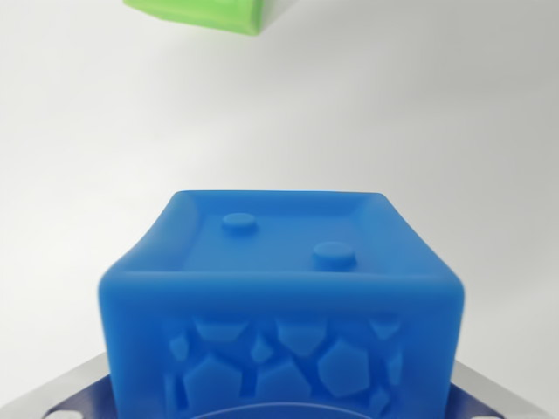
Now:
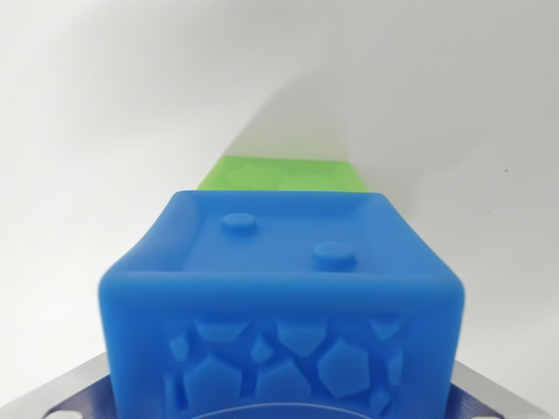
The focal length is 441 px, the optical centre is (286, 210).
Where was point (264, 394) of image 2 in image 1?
moved
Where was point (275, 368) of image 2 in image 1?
moved
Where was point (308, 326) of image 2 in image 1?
moved
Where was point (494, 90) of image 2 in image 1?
out of view
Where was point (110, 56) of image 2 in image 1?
out of view
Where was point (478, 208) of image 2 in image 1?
out of view
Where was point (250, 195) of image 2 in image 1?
moved
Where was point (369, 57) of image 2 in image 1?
out of view
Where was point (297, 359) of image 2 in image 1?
moved
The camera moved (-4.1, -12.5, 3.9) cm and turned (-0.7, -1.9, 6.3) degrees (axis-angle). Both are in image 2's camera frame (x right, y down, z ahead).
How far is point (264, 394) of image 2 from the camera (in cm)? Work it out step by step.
Same point in image 1: it moved, so can't triangulate
Depth ≈ 7.4 cm
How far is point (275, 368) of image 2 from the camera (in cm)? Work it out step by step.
Same point in image 1: it moved, so can't triangulate
Depth ≈ 7.3 cm
